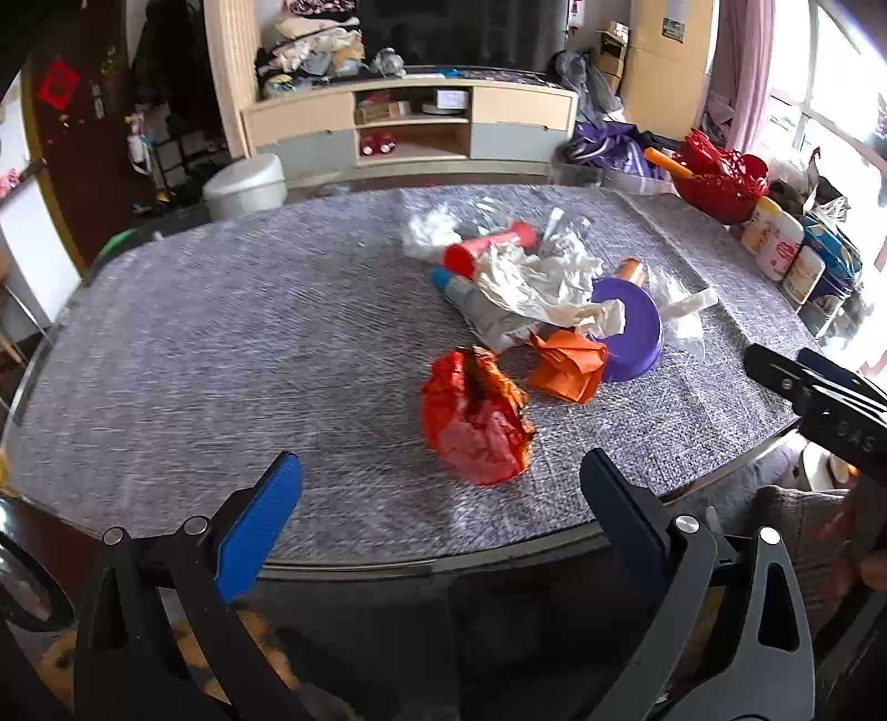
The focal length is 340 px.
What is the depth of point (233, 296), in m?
0.260
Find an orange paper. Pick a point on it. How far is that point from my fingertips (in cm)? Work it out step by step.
Where the fingertips would meet: pixel (443, 446), depth: about 13.1 cm
Orange paper: pixel (571, 361), depth: about 18.5 cm
Forward = object depth - fingertip depth = 18.5 - 13.1 = 5.4 cm
Right of the fingertips: about 7.2 cm
Down from the fingertips: about -3.2 cm
Straight-line distance = sqrt(forward^2 + right^2 + down^2) = sqrt(5.4^2 + 7.2^2 + (-3.2)^2) = 9.6 cm
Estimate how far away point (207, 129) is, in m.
1.163
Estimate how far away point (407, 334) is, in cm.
23.1
